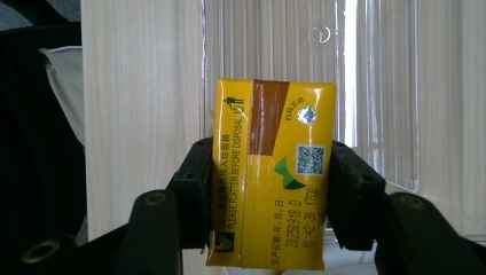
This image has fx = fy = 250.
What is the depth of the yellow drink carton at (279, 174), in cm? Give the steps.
Physical size ≈ 3.3 cm
Endpoints: (213, 170), (326, 178)
Apparent size = √((326 - 213)² + (178 - 170)²) = 113 px
Depth = focal length · physical size / apparent size = 250 · 3.3 / 113 = 7.3 cm
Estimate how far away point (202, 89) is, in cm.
19.5
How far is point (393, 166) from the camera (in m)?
0.192
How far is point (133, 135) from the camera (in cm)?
19.7
